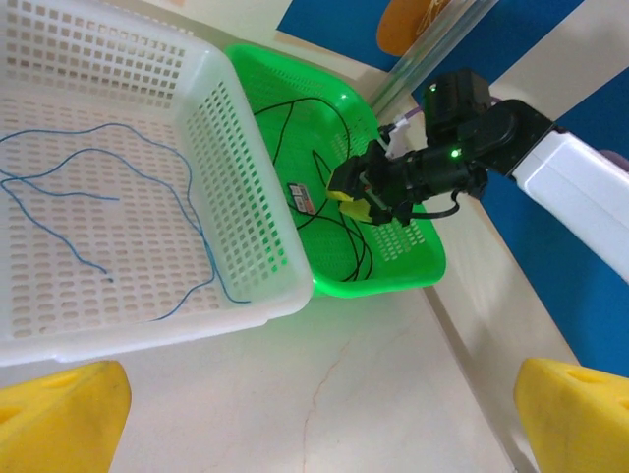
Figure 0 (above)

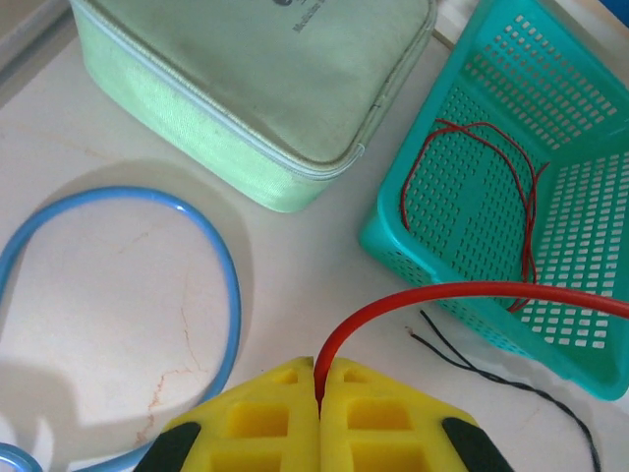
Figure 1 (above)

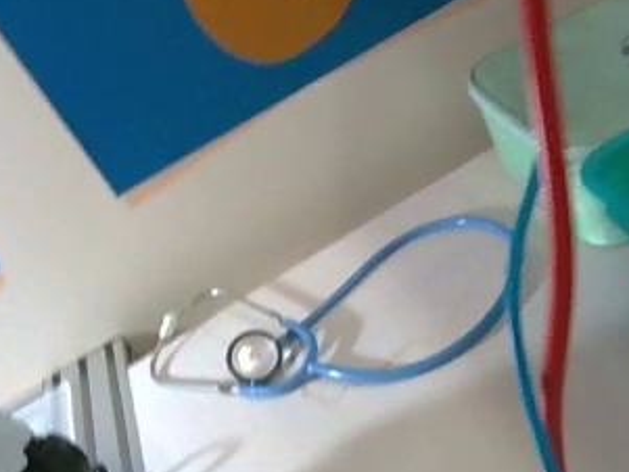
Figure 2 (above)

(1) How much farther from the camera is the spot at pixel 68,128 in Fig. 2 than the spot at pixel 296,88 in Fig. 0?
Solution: 13.4 centimetres
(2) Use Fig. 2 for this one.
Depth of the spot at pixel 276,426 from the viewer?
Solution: 62.0 centimetres
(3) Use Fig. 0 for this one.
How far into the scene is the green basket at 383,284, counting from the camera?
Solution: 42.2 centimetres
